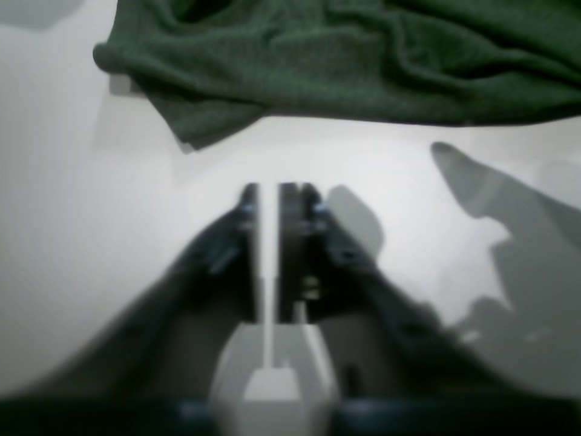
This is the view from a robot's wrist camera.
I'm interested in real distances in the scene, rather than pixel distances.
Question: I'd like to know the distance between pixel (410, 136) and pixel (537, 381).
Answer: 5 in.

Question: I'd like to know the distance between pixel (490, 190) and pixel (109, 170).
Answer: 9 in.

Question: I'd like to know the distance between pixel (131, 286) and pixel (485, 54).
Answer: 9 in.

Question: Of pixel (537, 381) and pixel (131, 286), is the latter farther from the camera?
Answer: Yes.

